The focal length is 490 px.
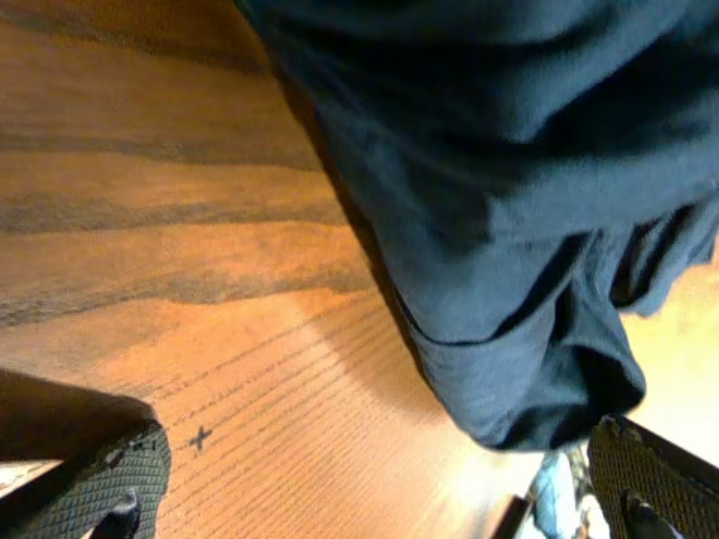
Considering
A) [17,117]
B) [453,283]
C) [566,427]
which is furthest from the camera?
[566,427]

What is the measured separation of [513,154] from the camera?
9.1 centimetres

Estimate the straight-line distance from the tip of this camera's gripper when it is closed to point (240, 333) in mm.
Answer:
39

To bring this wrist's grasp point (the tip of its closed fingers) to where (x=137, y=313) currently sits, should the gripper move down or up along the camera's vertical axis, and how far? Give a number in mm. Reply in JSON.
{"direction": "up", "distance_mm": 26}

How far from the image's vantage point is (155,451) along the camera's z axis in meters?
0.09

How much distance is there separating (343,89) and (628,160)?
0.187 feet

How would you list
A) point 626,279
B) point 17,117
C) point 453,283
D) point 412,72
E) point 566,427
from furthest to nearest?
point 626,279
point 566,427
point 453,283
point 412,72
point 17,117

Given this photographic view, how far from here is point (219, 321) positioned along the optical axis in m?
0.10

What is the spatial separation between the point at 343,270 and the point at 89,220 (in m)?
0.07

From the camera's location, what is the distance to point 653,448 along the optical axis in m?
0.07

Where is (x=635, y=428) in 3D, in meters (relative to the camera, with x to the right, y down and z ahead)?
(0.048, 0.028, 0.082)

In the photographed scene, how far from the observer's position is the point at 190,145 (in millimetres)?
88

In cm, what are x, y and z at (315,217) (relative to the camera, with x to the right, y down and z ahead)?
(-1.1, -1.3, 12.2)

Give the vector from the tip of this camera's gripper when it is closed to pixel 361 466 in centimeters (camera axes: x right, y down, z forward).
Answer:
(-0.2, 4.2, 9.1)

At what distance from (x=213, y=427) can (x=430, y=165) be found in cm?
7.6

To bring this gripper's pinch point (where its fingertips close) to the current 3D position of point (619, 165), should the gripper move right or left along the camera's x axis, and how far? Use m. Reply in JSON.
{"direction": "right", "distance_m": 0.047}

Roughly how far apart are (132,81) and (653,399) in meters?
0.92

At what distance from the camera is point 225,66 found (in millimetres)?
89

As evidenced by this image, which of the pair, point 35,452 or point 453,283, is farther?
point 453,283

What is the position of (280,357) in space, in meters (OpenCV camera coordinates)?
(-0.020, 0.022, 0.126)

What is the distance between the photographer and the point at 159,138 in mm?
82

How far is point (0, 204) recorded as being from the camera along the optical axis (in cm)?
6.6

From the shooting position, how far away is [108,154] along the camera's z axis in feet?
0.25

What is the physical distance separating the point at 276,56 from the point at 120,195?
42mm

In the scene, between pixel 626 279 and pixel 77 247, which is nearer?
pixel 77 247

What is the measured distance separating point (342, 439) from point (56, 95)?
133mm
